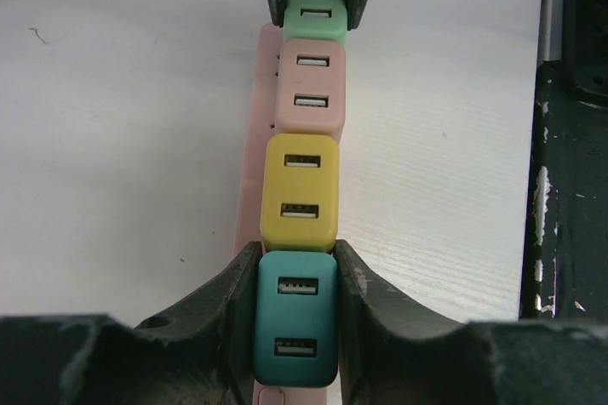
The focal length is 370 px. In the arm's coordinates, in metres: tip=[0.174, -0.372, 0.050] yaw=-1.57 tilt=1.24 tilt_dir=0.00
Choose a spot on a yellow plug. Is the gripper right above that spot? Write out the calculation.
Yellow plug: pixel (298, 221)
Spot straight below the gripper: (298, 247)
Error right in the image ~ 0.000 m
Error up in the image ~ 0.001 m
Image right, in the arm's axes = (cos(yaw), sin(yaw)) = (cos(-1.57), sin(-1.57)) = (0.001, -1.000)
Image up, in the arm's axes = (-sin(yaw), cos(yaw)) = (1.000, 0.001)
Move = error right * image right + error up * image up = 0.000 * (0.001, -1.000) + 0.001 * (1.000, 0.001) = (0.001, 0.000) m
New position = tip + move = (0.174, -0.372) + (0.001, 0.000) = (0.175, -0.372) m
Length of the move = sqrt(0.001**2 + 0.000**2) = 0.001 m
Lined up (within 0.02 m)? 0.001 < 0.02, so yes
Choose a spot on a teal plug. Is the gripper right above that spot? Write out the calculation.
Teal plug: pixel (295, 320)
Spot straight below the gripper: (298, 247)
Error right in the image ~ -0.001 m
Error up in the image ~ -0.029 m
Image right, in the arm's axes = (cos(yaw), sin(yaw)) = (cos(-1.57), sin(-1.57)) = (0.001, -1.000)
Image up, in the arm's axes = (-sin(yaw), cos(yaw)) = (1.000, 0.001)
Move = error right * image right + error up * image up = -0.001 * (0.001, -1.000) + (-0.029) * (1.000, 0.001) = (-0.029, 0.001) m
New position = tip + move = (0.174, -0.372) + (-0.029, 0.001) = (0.145, -0.371) m
Length of the move = sqrt((-0.029)**2 + 0.001**2) = 0.029 m
Lined up (within 0.02 m)? 0.029 >= 0.02, so no
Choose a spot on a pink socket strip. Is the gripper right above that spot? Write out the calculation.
Pink socket strip: pixel (311, 82)
Spot straight below the gripper: (298, 247)
Error right in the image ~ 0.005 m
Error up in the image ~ 0.055 m
Image right, in the arm's axes = (cos(yaw), sin(yaw)) = (cos(-1.57), sin(-1.57)) = (0.001, -1.000)
Image up, in the arm's axes = (-sin(yaw), cos(yaw)) = (1.000, 0.001)
Move = error right * image right + error up * image up = 0.005 * (0.001, -1.000) + 0.055 * (1.000, 0.001) = (0.055, -0.005) m
New position = tip + move = (0.174, -0.372) + (0.055, -0.005) = (0.229, -0.377) m
Length of the move = sqrt(0.055**2 + (-0.005)**2) = 0.055 m
Lined up (within 0.02 m)? 0.055 >= 0.02, so no
